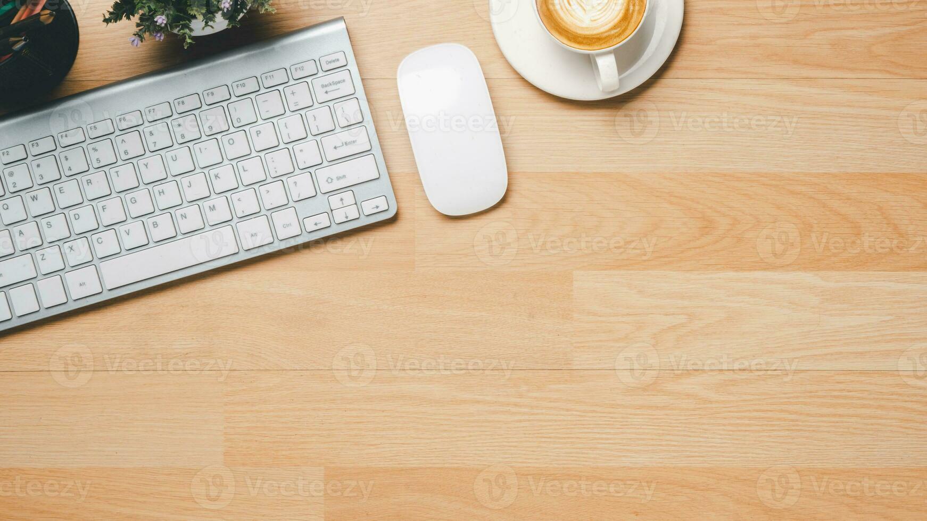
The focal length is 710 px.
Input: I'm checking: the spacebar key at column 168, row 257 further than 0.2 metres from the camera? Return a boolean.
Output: true
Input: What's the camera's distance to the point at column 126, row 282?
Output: Somewhere near 0.469 metres.
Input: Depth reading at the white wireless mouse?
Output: The white wireless mouse sits about 0.464 metres away.
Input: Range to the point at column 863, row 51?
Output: The camera is 0.492 metres from the point at column 863, row 51.
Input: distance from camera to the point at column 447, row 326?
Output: That's 0.493 metres.
